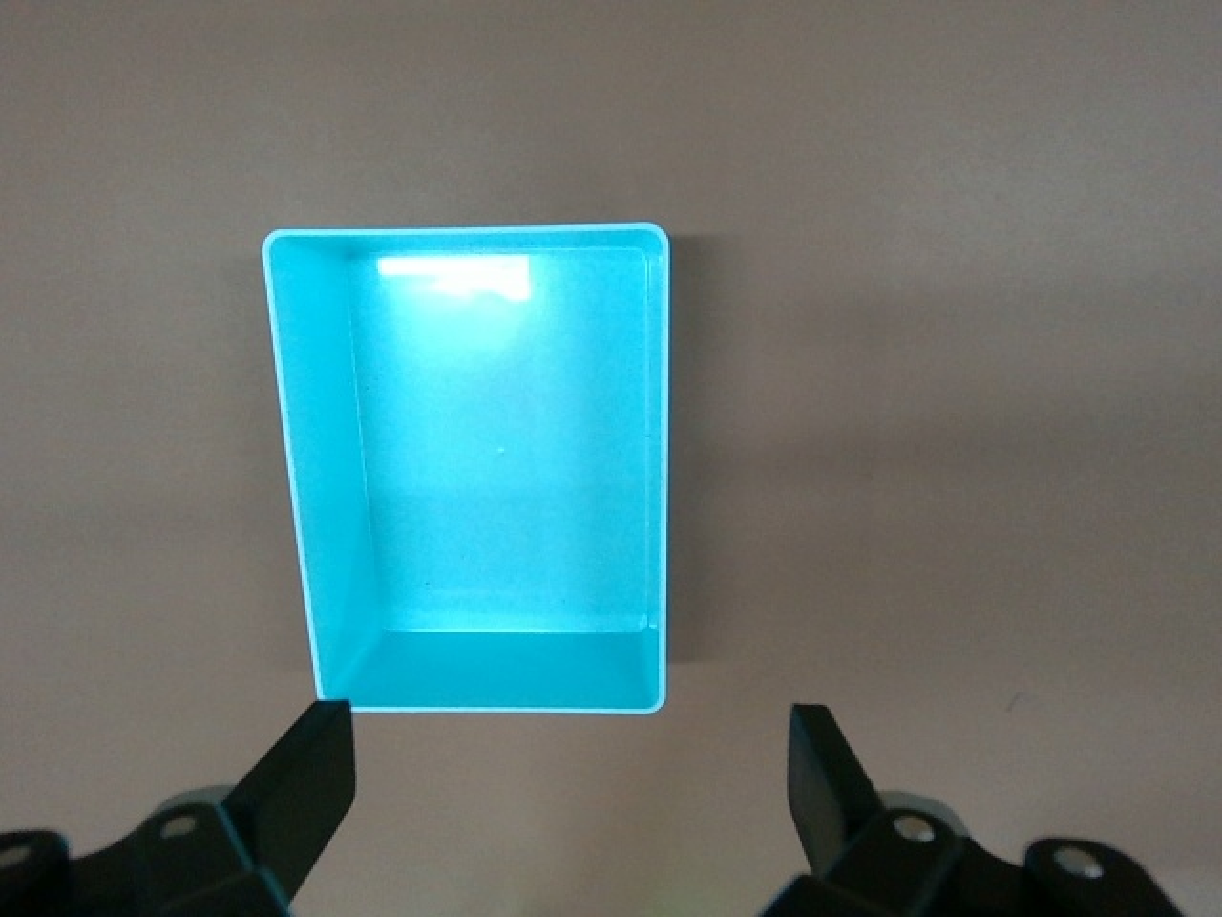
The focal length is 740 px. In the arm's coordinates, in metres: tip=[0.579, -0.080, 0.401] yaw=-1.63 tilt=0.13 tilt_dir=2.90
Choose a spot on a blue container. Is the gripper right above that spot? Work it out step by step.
Blue container: pixel (472, 373)
Going straight down, the gripper lands at: (615, 434)
Offset right in the image ≈ -0.106 m
Offset up in the image ≈ 0.049 m
Image right, in the arm's axes = (cos(yaw), sin(yaw)) = (cos(-1.63), sin(-1.63)) = (-0.059, -0.998)
Image up, in the arm's axes = (-sin(yaw), cos(yaw)) = (0.998, -0.059)
Move = offset right × image right + offset up × image up = -0.106 × (-0.059, -0.998) + 0.049 × (0.998, -0.059) = (0.055, 0.103) m
Goal = tip + move = (0.579, -0.080) + (0.055, 0.103) = (0.634, 0.023) m
Length of the move = √(0.055² + 0.103²) = 0.117 m
Lined up (within 0.02 m)? 0.117 ≥ 0.02, so no
